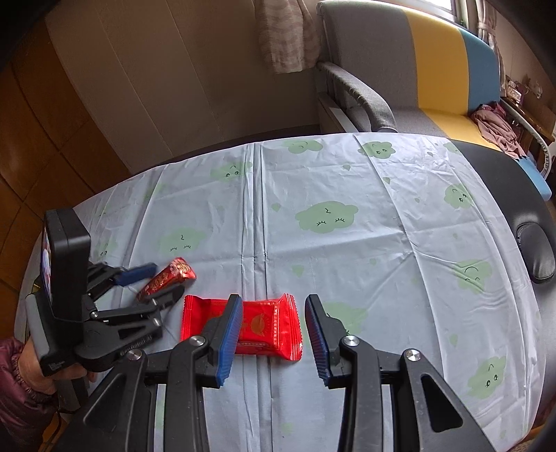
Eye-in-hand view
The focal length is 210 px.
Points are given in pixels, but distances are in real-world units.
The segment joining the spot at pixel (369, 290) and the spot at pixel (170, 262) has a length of 22.6 cm.
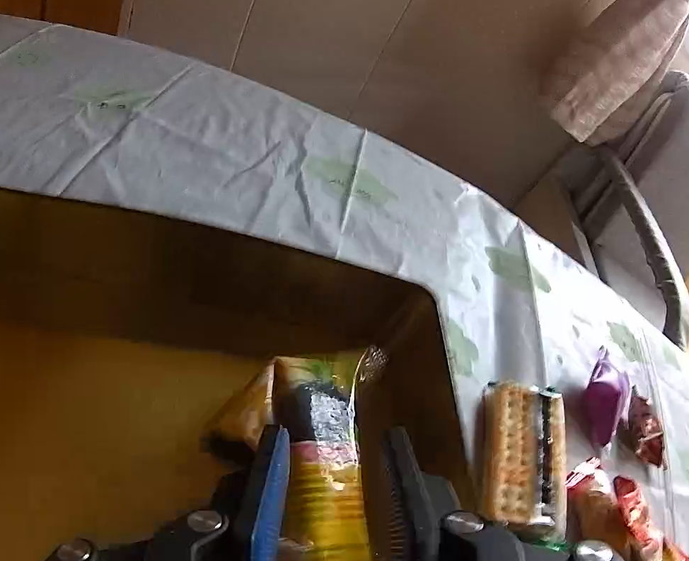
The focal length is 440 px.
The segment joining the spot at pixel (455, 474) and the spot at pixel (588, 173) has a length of 121.2 cm.
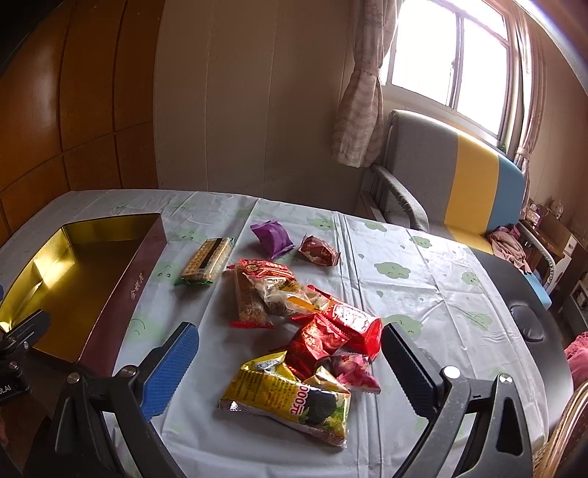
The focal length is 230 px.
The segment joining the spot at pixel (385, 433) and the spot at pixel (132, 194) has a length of 71.9 cm.
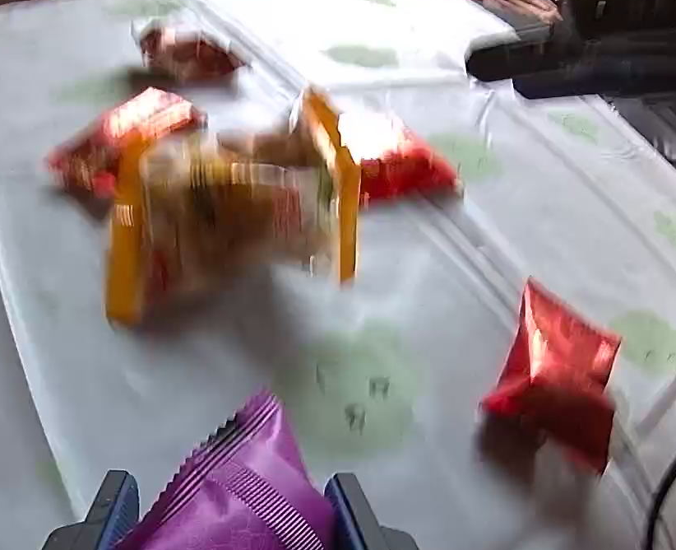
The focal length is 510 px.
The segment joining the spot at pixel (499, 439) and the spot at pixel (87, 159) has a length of 19.7 cm.
